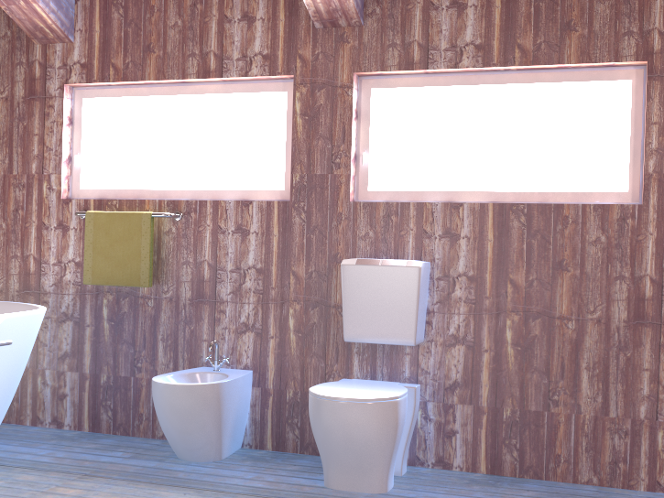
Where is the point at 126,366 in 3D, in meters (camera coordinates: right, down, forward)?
(-1.01, 0.58, 4.05)

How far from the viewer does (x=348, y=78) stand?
369 centimetres

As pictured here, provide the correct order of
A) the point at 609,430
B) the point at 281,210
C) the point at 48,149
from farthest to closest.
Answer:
the point at 48,149, the point at 281,210, the point at 609,430

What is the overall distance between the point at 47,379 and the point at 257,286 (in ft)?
4.17

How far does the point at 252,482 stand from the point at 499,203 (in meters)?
1.54

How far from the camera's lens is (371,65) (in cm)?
365

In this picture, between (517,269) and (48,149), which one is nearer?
(517,269)

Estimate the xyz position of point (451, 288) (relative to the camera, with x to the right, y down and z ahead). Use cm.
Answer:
(52, 17, 351)

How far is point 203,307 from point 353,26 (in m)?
1.48

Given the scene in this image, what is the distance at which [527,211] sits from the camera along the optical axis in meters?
3.41

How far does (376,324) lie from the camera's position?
3.44m

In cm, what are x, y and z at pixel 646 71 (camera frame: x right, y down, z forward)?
(130, -73, 333)

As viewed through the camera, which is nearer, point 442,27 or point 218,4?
point 442,27

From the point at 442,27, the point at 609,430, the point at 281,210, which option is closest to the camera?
the point at 609,430

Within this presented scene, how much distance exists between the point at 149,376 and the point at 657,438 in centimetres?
235

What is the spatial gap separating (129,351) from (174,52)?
4.84 feet

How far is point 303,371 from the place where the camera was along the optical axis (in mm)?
3735

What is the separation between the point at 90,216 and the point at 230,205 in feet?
2.34

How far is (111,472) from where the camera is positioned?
3357mm

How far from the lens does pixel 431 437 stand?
3527 millimetres

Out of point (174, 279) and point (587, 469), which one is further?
point (174, 279)

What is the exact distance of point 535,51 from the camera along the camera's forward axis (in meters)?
3.41

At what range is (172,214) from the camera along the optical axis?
391cm
